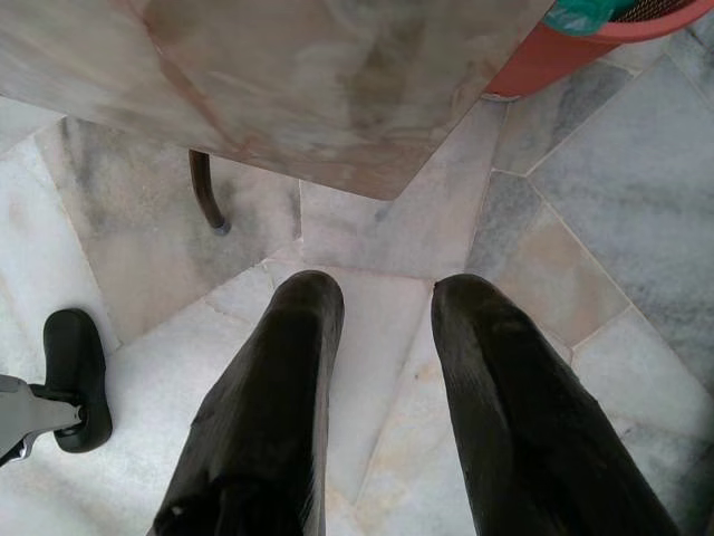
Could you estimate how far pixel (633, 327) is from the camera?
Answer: 65.2 centimeters.
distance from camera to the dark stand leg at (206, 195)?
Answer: 53.0 centimeters.
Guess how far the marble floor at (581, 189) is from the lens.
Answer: 64.9 centimeters.
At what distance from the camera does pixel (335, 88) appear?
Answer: 18.9 centimeters.
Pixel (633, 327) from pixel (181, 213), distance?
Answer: 67.8 centimeters.
